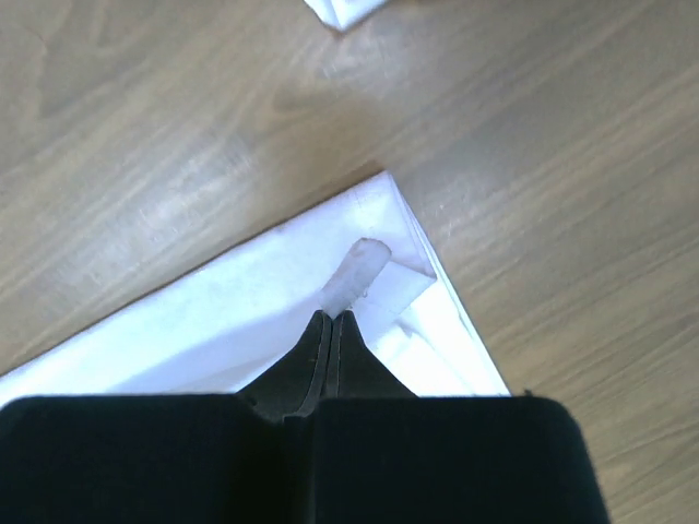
<question>Please identify which of the spot at (455, 335) and the spot at (593, 128) is nearest the camera.</question>
<answer>The spot at (593, 128)</answer>
<question>What's the depth of the spot at (371, 134) in this frame? Measure in cm.</question>
<answer>~19.0 centimeters</answer>
<question>The spot at (587, 359) and the spot at (542, 169): which is further from the camera?</question>
<answer>The spot at (587, 359)</answer>
<question>Camera-to-spot at (406, 368) range? Measure in cm.</question>
<answer>~22.6 centimeters</answer>
